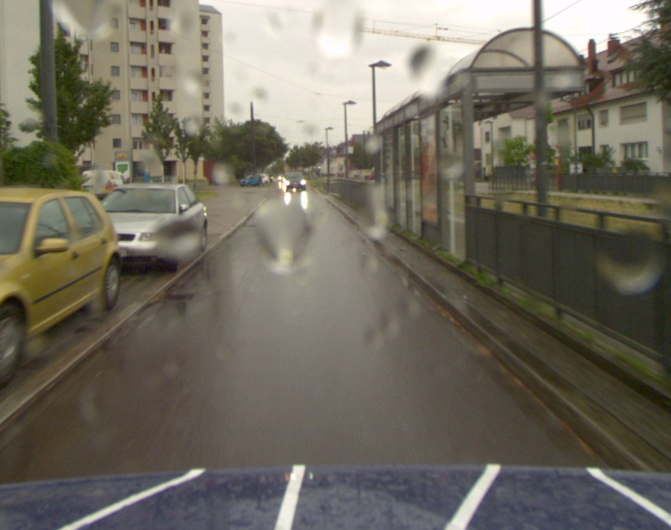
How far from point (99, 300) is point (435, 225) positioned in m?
5.32

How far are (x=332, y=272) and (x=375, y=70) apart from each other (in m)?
9.28

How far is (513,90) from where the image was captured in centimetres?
725

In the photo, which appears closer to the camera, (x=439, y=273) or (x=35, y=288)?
(x=35, y=288)

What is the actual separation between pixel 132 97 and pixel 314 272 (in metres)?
57.9

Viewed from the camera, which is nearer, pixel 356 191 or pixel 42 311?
pixel 42 311

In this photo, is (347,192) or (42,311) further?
(347,192)

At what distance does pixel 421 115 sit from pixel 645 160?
1477 inches

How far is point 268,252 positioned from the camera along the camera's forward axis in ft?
40.0

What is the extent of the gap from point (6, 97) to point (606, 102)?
52.7 metres

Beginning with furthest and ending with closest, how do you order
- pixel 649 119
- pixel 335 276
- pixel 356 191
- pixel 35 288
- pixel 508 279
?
pixel 649 119 → pixel 356 191 → pixel 335 276 → pixel 508 279 → pixel 35 288

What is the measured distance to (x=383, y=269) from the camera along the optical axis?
977cm

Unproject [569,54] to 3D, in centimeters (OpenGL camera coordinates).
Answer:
(292, 269, -720)

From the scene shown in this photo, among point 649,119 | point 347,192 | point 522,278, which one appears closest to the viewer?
point 522,278

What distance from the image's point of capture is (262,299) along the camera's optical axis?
25.8ft

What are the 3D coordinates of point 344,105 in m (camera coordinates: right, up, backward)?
(0.22, 7.45, -26.12)

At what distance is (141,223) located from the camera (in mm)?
9194

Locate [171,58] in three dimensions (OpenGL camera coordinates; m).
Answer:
(-18.68, 22.97, -60.31)

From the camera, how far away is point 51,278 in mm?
5047

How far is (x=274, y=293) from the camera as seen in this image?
820 centimetres

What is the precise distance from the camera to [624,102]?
4308 centimetres

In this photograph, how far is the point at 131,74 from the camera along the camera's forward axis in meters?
59.4

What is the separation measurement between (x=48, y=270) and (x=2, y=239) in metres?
2.07
